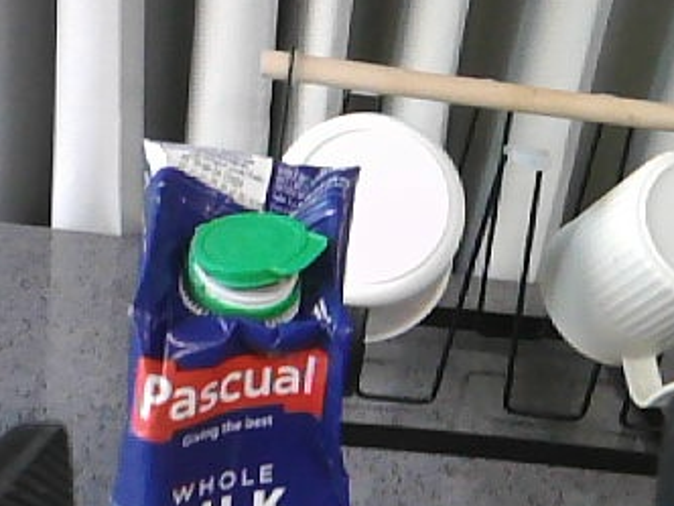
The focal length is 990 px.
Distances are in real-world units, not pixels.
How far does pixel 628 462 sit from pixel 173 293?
334 millimetres

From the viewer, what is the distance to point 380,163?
42.9cm

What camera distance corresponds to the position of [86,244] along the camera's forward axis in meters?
0.66

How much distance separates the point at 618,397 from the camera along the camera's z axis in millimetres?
561

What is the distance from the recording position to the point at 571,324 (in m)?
0.49

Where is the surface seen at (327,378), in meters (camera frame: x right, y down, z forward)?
(-0.002, 0.032, 0.257)

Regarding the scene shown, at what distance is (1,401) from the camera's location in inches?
19.78

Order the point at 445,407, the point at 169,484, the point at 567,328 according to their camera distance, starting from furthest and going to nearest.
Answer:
the point at 445,407 > the point at 567,328 > the point at 169,484

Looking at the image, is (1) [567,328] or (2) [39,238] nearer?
(1) [567,328]

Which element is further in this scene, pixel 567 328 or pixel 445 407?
pixel 445 407

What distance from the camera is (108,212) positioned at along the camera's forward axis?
666mm

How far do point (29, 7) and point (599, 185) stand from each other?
38.7 centimetres

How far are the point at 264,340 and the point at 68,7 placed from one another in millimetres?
414

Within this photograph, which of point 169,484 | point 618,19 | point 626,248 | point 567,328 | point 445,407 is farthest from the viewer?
point 618,19

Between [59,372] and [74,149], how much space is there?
6.89 inches

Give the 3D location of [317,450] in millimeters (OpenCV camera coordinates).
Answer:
(-5, 51, 258)

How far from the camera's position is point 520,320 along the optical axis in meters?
0.61

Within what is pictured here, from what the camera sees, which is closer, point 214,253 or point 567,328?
point 214,253

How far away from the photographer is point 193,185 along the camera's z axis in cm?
27.5

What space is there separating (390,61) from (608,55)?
5.57 inches

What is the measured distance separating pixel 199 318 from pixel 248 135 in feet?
1.31

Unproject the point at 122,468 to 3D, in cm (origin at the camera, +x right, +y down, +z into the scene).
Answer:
(-5.2, 5.3, 25.0)

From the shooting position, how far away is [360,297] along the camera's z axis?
418 mm
